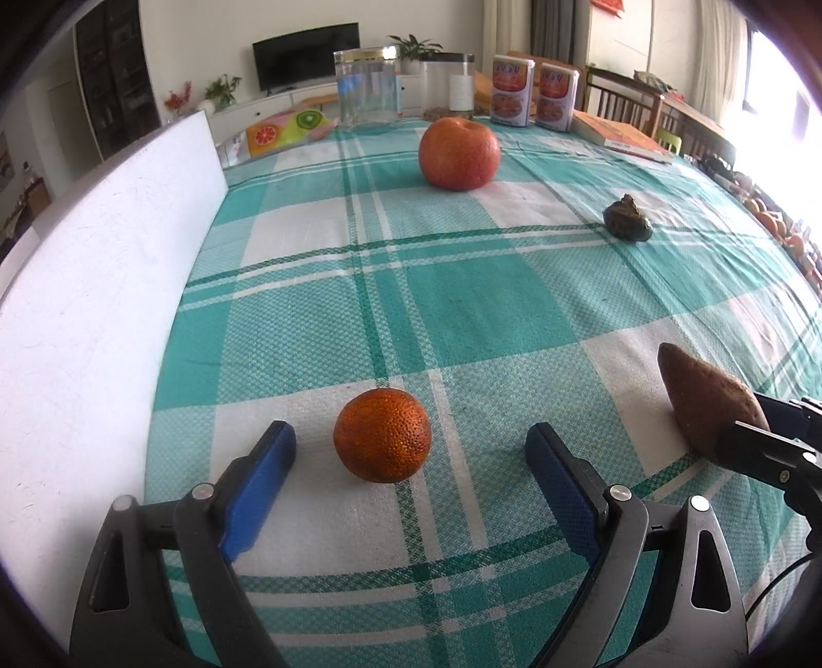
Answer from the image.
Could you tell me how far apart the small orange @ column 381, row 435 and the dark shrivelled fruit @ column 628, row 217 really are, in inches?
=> 8.9 inches
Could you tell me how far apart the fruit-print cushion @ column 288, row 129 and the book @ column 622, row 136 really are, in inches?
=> 21.1 inches
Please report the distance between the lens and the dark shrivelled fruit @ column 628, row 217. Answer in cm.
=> 18.0 centimeters
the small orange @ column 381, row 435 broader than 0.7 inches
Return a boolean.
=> True
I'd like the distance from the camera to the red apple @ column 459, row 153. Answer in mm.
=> 207 millimeters
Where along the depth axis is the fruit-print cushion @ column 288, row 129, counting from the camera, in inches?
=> 12.8 inches
